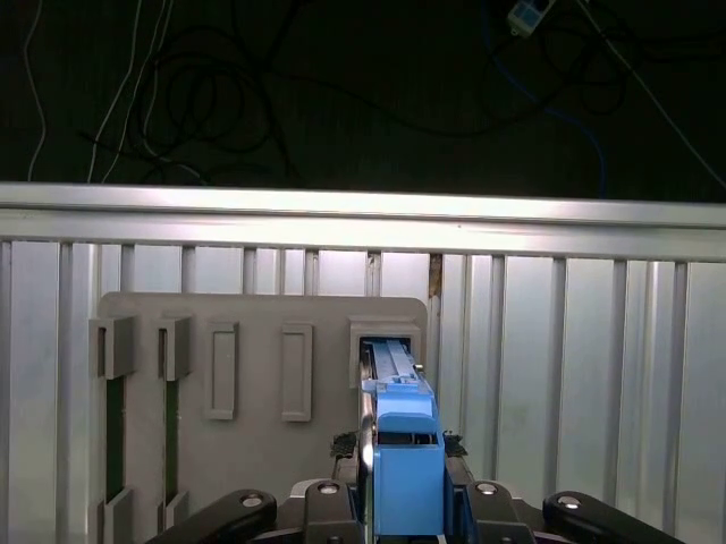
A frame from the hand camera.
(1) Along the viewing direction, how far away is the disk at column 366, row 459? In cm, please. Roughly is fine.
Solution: ~14 centimetres
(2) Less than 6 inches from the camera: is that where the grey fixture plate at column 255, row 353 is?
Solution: no
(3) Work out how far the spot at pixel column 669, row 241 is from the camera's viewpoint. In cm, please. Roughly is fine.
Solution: ~28 centimetres
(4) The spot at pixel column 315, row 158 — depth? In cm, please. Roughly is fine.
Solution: ~109 centimetres
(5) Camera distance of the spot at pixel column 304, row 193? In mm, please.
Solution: ~284 millimetres
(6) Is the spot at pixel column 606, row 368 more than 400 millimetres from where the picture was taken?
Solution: no
